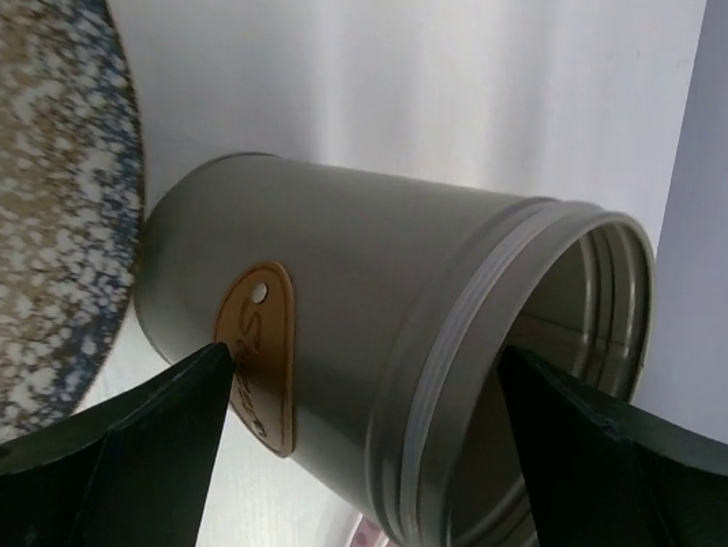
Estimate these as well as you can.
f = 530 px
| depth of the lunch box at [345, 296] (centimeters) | 13 |
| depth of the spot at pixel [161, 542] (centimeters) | 10 |
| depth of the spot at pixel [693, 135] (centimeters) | 65 |
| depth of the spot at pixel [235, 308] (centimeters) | 15 |
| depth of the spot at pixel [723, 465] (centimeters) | 6 |
